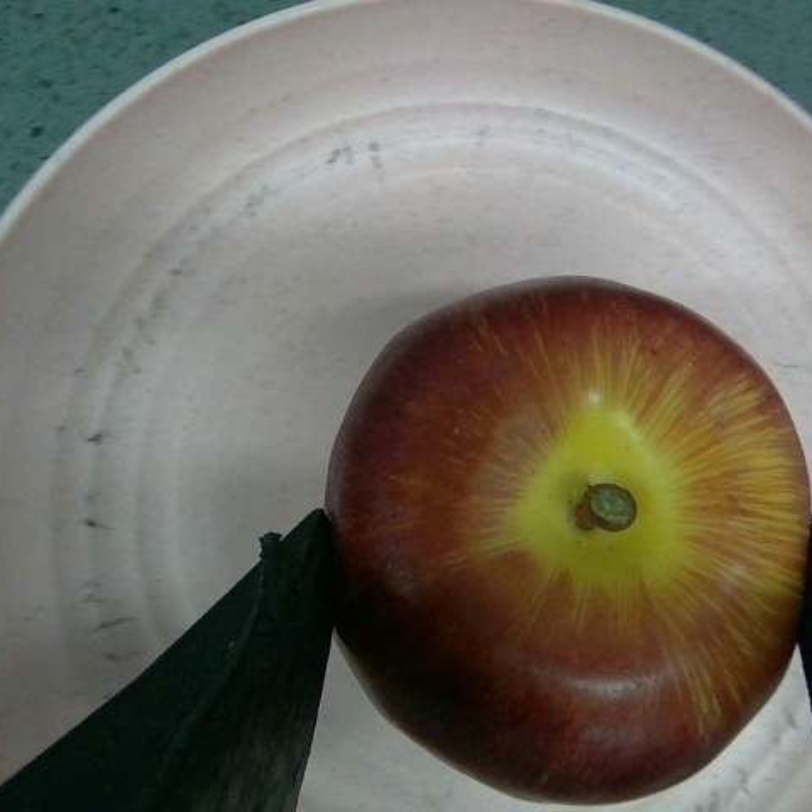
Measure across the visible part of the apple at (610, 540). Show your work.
Real size ≈ 6.5 cm
Edge pixels: (335, 540), (807, 540)
Size in the image = 807 - 335 = 472 px
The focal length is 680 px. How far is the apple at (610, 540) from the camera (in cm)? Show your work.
Distance from the camera = focal length · real size / size in the image = 680 · 6.5 / 472 = 9.4 cm
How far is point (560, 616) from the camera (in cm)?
8.3
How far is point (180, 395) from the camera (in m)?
0.15
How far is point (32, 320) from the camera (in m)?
0.13
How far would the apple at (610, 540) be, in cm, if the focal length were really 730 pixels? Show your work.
Distance from the camera = focal length · real size / size in the image = 730 · 6.5 / 472 = 10.1 cm
